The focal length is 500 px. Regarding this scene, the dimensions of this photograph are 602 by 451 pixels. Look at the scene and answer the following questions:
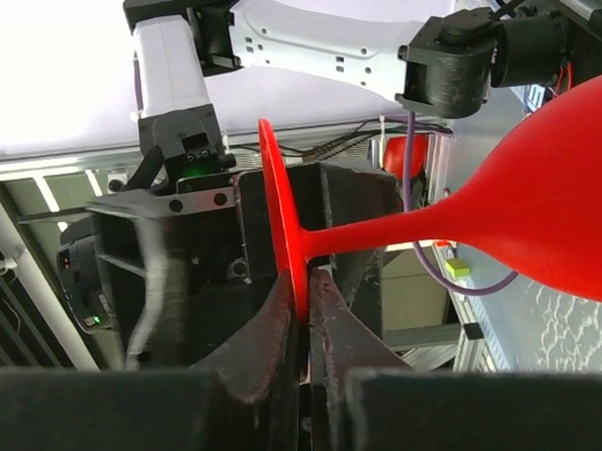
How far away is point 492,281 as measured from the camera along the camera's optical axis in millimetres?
715

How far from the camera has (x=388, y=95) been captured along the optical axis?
18.26 inches

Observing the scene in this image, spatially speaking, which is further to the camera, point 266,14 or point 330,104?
point 330,104

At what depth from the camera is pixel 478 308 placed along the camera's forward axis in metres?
0.780

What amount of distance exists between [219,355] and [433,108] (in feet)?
1.359

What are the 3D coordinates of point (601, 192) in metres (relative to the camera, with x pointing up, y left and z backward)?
(0.009, -0.079, -0.129)

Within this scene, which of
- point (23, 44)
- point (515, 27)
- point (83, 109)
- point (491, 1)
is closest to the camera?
point (515, 27)

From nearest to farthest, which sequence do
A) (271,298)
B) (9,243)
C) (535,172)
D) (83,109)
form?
1. (271,298)
2. (535,172)
3. (83,109)
4. (9,243)

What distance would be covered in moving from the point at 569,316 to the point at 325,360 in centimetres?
51.3

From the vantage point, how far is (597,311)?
45.8 centimetres

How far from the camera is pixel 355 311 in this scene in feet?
0.723

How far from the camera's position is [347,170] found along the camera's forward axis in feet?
0.620

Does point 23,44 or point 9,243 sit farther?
point 9,243

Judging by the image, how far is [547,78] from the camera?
1.493ft

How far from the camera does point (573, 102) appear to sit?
5.54 inches

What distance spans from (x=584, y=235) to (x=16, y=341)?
11.828ft

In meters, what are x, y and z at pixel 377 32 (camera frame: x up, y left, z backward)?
(0.176, -0.070, -0.449)

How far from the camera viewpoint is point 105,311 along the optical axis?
0.282m

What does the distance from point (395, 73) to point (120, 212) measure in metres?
0.316

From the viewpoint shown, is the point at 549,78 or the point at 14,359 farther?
the point at 14,359

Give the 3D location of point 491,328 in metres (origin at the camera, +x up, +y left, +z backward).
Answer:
(-0.152, -0.281, -0.736)

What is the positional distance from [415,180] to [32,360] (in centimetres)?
315.4

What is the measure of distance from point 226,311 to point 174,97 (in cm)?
23.5
